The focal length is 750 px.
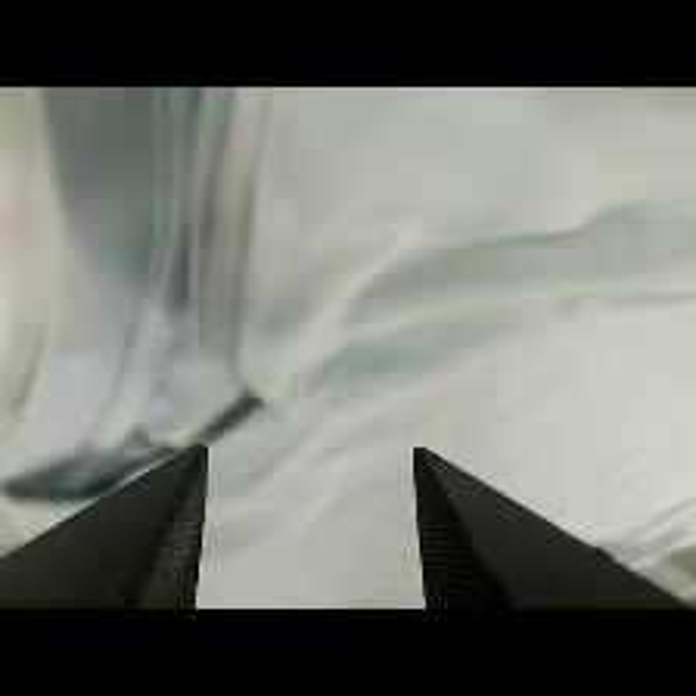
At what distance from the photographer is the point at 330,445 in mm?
258

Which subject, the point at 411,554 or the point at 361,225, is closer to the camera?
the point at 361,225

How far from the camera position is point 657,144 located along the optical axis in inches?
9.02

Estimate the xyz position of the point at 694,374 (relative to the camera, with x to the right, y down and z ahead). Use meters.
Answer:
(0.172, 0.007, 0.348)

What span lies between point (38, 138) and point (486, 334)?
0.16 m

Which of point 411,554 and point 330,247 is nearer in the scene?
point 330,247

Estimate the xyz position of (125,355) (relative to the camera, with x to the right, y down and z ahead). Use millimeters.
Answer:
(-51, -1, 193)

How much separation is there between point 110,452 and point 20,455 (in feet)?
0.08

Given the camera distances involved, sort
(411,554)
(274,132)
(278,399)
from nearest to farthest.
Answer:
(274,132)
(278,399)
(411,554)

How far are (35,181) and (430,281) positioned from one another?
117mm

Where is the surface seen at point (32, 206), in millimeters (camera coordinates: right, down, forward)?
(-62, -32, 157)

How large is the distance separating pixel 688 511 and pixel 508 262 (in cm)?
31.8

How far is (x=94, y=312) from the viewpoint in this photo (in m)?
0.18

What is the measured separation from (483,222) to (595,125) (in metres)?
0.04

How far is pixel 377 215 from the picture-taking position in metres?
0.20

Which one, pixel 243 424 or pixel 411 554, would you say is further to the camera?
pixel 411 554

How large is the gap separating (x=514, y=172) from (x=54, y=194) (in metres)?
0.12

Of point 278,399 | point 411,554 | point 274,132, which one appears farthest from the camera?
point 411,554

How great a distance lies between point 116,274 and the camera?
17.7 centimetres

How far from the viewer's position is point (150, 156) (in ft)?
0.53

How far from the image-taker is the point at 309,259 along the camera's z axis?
0.651ft

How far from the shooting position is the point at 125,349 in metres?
0.19

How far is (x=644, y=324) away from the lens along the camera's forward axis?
0.979 ft
